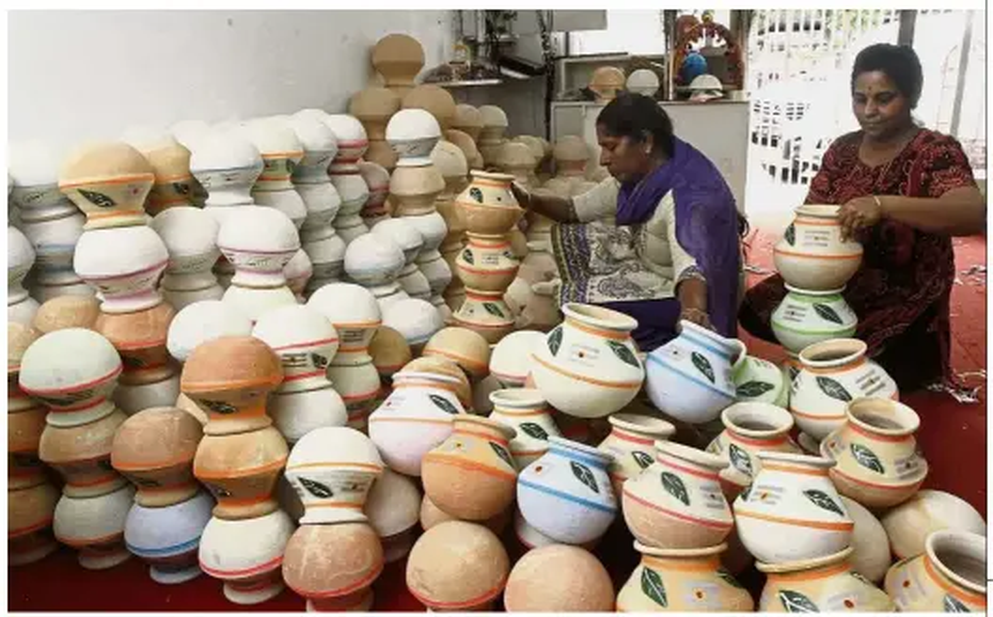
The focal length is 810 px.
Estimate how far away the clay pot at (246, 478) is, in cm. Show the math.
Edge pixels: (192, 468), (284, 468)
True size ≈ 20.5 cm
Apparent size = 284 - 192 = 92 px
Distance = focal length * true size / apparent size = 810 * 20.5 / 92 = 180.5 cm
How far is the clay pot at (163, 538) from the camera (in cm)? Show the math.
Edge pixels: (168, 504), (168, 584)
True size ≈ 18.7 cm
Apparent size = 584 - 504 = 80 px
Distance = focal length * true size / apparent size = 810 * 18.7 / 80 = 189.3 cm
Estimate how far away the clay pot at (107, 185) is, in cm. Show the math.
Edge pixels: (58, 183), (154, 183)
True size ≈ 23.0 cm
Apparent size = 154 - 58 = 96 px
Distance = focal length * true size / apparent size = 810 * 23.0 / 96 = 194.1 cm
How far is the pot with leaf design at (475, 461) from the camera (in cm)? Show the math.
Edge pixels: (469, 414), (469, 521)
True size ≈ 22.6 cm
Apparent size = 521 - 414 = 107 px
Distance = focal length * true size / apparent size = 810 * 22.6 / 107 = 171.1 cm
